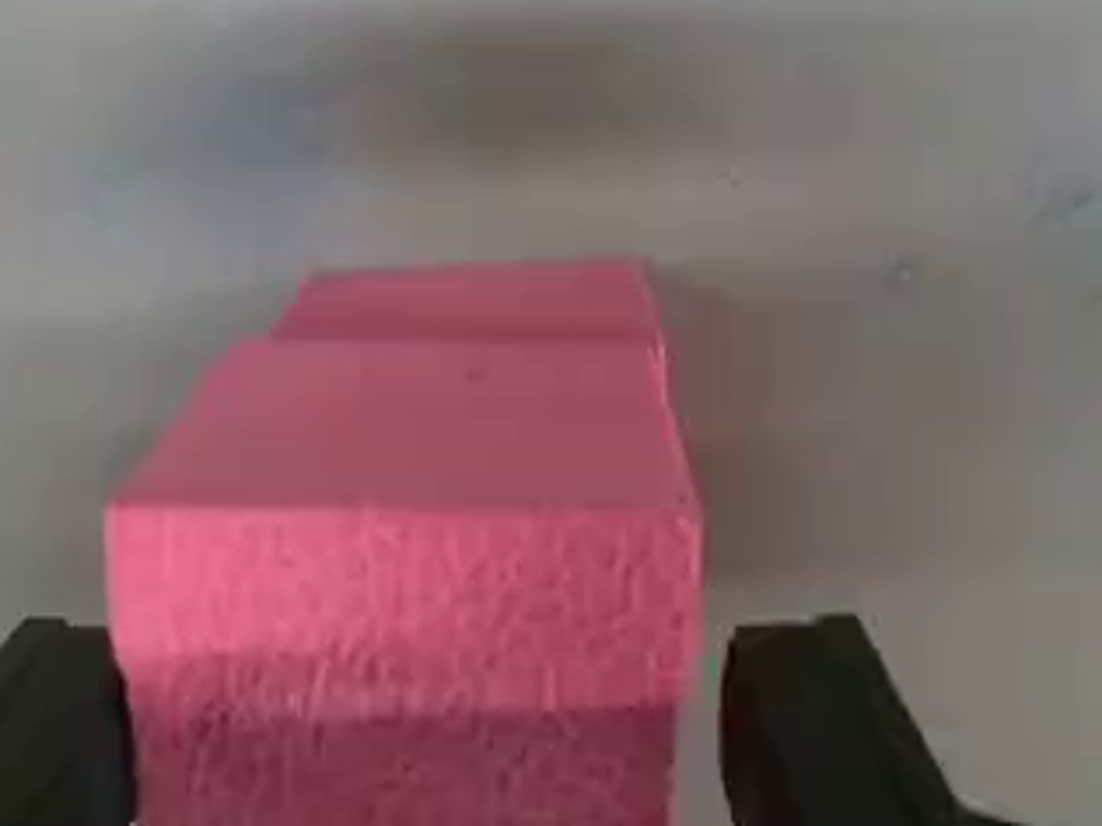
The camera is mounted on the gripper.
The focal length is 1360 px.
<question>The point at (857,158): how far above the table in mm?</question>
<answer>Approximately 0 mm</answer>
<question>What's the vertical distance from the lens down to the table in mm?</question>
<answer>Approximately 246 mm</answer>
